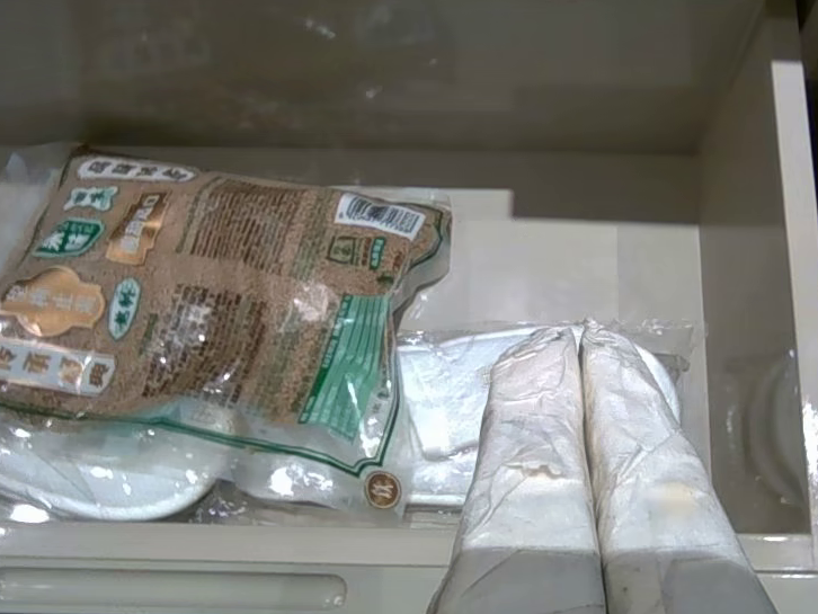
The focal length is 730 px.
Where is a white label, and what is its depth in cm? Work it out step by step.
Location: (392, 219)
Endpoints: (337, 207), (422, 225)
Size in pixels = √((422 − 337)² + (225 − 207)²) = 87 px
True size ≈ 5.3 cm
Distance = focal length × true size / size in pixels = 730 × 5.3 / 87 = 44.5 cm
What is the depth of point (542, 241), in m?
0.491
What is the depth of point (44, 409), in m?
0.401
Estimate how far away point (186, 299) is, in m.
0.419
